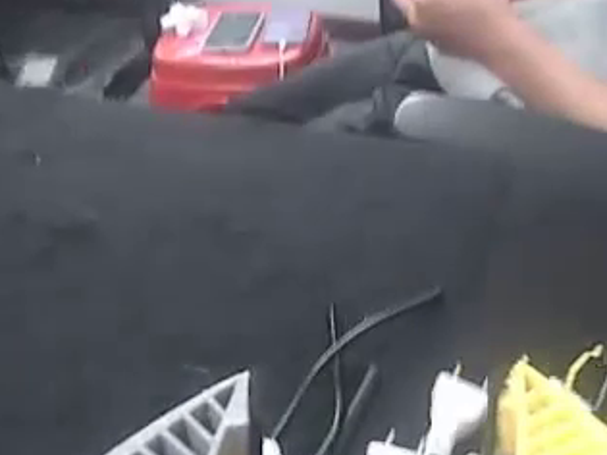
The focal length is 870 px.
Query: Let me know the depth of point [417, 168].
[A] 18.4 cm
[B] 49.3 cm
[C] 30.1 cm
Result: B
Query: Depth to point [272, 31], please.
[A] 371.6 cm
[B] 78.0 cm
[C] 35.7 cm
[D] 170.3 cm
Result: D
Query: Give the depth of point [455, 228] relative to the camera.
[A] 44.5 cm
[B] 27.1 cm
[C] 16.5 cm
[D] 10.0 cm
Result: A
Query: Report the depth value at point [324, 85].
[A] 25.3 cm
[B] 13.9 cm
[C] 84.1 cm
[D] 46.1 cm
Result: C
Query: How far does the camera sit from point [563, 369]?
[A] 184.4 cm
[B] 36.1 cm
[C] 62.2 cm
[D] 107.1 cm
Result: B
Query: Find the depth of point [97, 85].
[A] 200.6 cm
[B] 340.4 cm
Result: A
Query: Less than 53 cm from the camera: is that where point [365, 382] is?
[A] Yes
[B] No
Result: A
